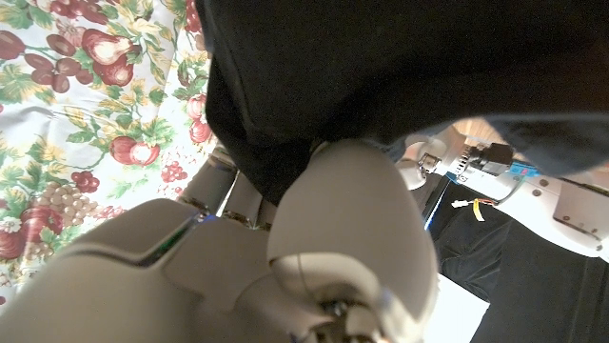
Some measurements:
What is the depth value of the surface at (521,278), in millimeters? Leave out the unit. 827
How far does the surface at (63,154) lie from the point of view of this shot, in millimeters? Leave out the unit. 406
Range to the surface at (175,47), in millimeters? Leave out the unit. 443
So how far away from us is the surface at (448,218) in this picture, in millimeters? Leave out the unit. 1047
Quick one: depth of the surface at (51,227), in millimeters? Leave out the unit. 421
